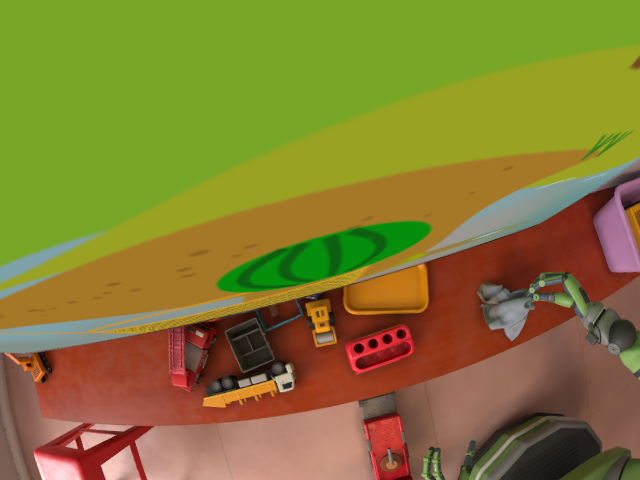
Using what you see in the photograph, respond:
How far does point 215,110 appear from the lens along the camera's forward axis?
0.302 feet

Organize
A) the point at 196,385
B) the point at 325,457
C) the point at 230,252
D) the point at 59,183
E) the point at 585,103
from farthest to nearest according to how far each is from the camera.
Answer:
the point at 325,457
the point at 196,385
the point at 230,252
the point at 585,103
the point at 59,183

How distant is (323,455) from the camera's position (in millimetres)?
940

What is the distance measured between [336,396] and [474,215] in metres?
0.54

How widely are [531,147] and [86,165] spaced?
26.7 centimetres

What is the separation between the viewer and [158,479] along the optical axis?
2.949 feet

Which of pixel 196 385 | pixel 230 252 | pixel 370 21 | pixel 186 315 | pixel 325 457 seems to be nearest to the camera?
pixel 370 21

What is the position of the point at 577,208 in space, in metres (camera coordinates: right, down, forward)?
(0.864, -0.106, 0.774)

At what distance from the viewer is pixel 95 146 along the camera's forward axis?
0.278 feet

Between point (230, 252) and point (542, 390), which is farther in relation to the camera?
point (542, 390)

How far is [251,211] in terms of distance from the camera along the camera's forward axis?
0.18m

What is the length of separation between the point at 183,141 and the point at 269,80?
0.130 feet

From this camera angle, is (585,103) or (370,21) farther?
(585,103)

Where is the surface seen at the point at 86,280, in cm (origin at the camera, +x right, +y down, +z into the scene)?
(-19.3, 3.3, 20.1)

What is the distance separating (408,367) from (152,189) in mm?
707

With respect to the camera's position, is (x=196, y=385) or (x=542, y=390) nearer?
(x=196, y=385)

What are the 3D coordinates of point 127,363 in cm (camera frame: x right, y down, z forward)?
(-53.7, 34.5, 69.3)

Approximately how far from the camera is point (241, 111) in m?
0.10

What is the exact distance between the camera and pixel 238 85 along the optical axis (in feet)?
0.28

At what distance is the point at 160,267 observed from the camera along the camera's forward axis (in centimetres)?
22.4

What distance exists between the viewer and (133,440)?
0.79 metres

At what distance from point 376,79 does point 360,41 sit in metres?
0.02

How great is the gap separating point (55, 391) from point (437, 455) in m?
1.14
